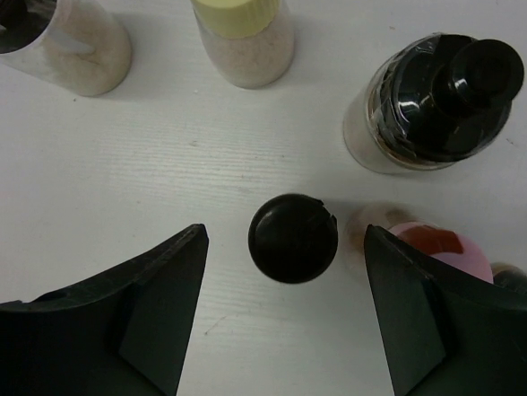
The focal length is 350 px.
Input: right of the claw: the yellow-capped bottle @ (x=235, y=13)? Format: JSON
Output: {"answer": false}
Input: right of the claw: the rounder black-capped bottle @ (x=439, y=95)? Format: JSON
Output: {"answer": true}
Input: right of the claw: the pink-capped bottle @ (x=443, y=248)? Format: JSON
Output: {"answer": true}
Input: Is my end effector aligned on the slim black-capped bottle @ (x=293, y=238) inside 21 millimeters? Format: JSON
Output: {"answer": true}
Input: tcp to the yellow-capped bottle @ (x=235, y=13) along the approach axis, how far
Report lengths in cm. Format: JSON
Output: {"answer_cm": 8.4}
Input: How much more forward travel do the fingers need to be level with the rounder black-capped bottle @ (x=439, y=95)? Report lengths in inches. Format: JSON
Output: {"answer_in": 1.4}
